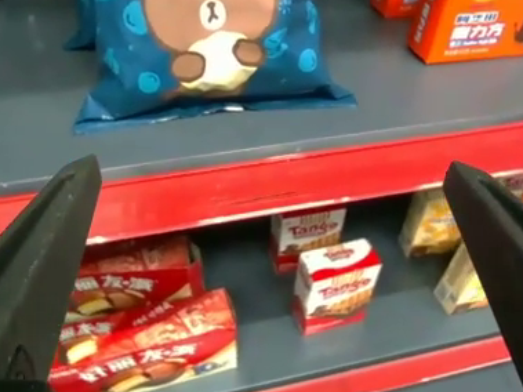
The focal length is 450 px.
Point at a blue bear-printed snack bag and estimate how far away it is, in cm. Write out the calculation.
Pixel: (207, 14)
Endpoints: (95, 35), (319, 35)
Size in pixels = 319 - 95 = 224 px
True size: about 15.7 cm
Distance = focal length * true size / size in pixels = 450 * 15.7 / 224 = 31.5 cm
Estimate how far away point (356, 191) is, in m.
0.34
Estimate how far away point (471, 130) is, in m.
0.34
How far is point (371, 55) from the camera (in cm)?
41.3
